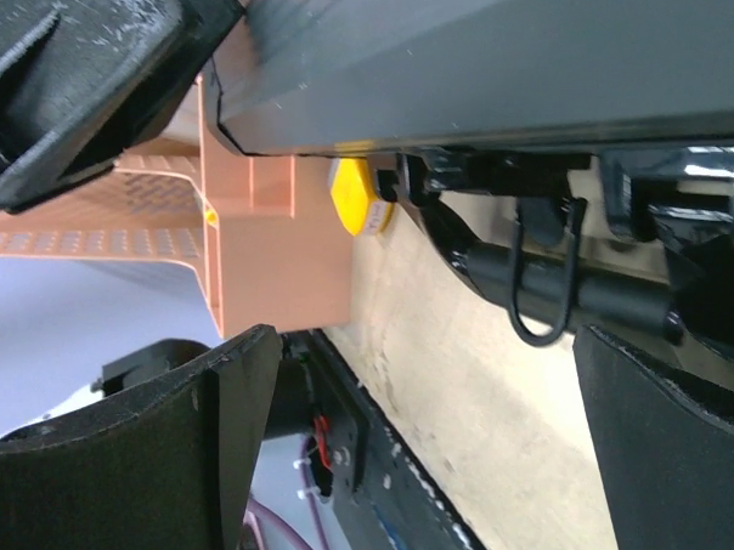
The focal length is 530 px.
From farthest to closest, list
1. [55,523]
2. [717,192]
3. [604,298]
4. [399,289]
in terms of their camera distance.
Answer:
[399,289] → [604,298] → [717,192] → [55,523]

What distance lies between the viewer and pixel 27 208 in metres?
0.197

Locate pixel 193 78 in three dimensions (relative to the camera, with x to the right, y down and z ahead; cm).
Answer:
(-6.0, -6.9, 19.3)

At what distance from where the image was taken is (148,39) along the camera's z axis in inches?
5.90

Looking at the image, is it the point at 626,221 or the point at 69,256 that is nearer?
the point at 626,221

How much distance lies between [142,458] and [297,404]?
34.0 cm

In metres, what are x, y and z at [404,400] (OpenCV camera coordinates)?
(0.023, 0.075, 0.313)

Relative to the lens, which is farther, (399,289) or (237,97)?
(399,289)

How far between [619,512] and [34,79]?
191mm

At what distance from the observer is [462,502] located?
0.258m

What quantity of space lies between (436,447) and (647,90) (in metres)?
0.260

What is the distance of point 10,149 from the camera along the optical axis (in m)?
0.171

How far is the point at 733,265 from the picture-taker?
9.0 centimetres

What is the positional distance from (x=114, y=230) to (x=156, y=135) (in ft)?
1.345

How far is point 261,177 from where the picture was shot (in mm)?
365

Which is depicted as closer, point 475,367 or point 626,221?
point 626,221

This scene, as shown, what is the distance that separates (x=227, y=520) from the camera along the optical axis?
115 millimetres

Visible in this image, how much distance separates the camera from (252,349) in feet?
0.427

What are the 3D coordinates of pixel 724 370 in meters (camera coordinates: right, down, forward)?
(0.081, 0.022, 0.110)

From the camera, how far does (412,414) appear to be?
305 mm

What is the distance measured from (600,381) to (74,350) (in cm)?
68.0

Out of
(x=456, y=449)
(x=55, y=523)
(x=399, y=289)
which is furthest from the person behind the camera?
(x=399, y=289)

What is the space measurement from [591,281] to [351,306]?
0.254m
